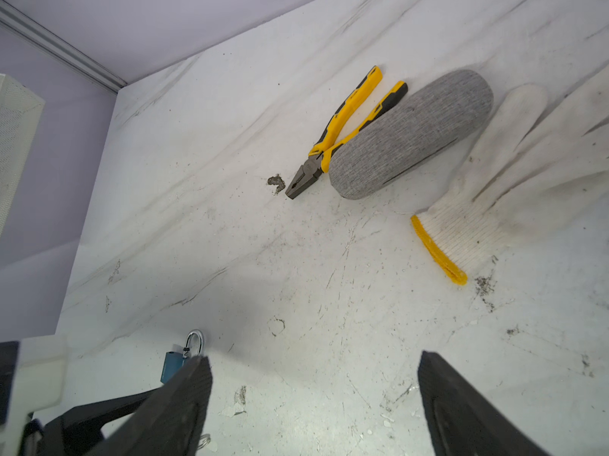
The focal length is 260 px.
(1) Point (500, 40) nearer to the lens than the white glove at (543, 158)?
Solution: No
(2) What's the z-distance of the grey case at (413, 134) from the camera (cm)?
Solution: It's about 23.1 cm away.
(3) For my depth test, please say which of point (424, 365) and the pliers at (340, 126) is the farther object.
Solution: Farther: the pliers at (340, 126)
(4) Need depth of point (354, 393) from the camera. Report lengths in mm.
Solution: I'd estimate 249 mm.
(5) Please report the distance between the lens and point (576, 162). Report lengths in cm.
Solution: That's 18.7 cm.
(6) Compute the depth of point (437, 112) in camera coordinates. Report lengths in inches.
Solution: About 8.8 in.
